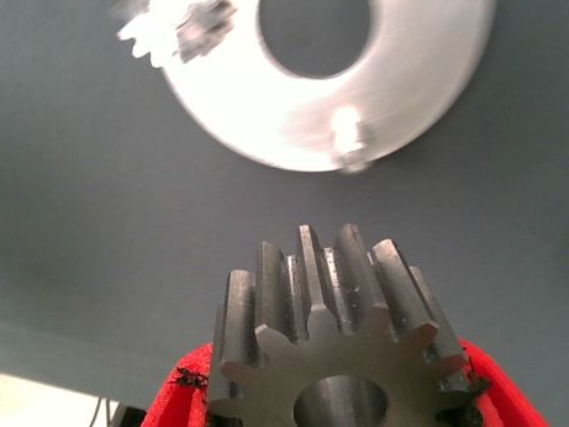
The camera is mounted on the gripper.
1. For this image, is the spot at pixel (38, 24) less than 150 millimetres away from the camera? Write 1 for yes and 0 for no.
0
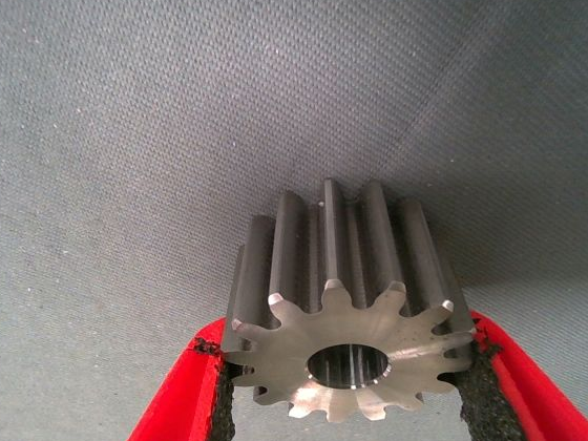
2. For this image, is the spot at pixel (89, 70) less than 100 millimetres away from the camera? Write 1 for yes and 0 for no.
1
